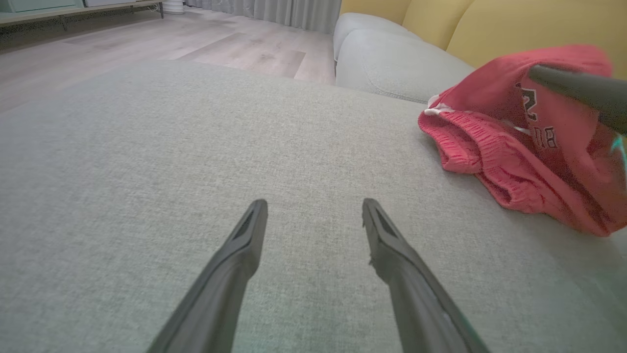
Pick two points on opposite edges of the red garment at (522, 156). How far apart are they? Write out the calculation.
Physical size: about 13.3 cm
Opposite edges: (509, 55), (530, 213)
Size in pixels = sqrt((530 - 509)^2 + (213 - 55)^2) = 159 px
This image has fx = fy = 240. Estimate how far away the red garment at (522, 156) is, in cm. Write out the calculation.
Distance from the camera = focal length * physical size / size in pixels = 240 * 13.3 / 159 = 20.1 cm
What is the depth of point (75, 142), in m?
0.19
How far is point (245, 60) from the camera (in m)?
1.68
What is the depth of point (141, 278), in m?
0.13
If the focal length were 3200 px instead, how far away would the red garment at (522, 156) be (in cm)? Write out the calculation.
Distance from the camera = focal length * physical size / size in pixels = 3200 * 13.3 / 159 = 267.7 cm
